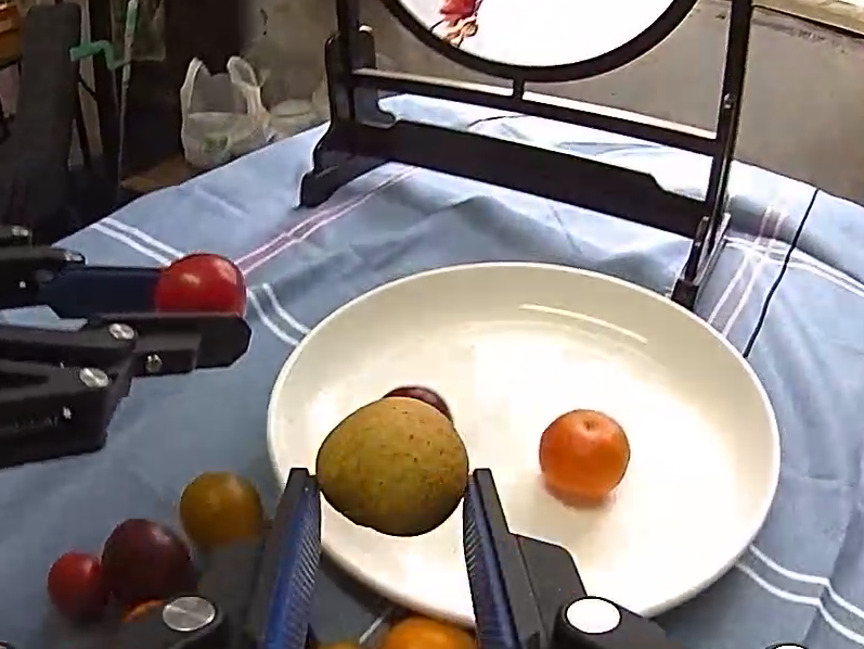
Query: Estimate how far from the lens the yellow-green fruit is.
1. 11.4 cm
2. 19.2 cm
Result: 1.
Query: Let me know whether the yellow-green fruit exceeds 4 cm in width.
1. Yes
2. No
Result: 2.
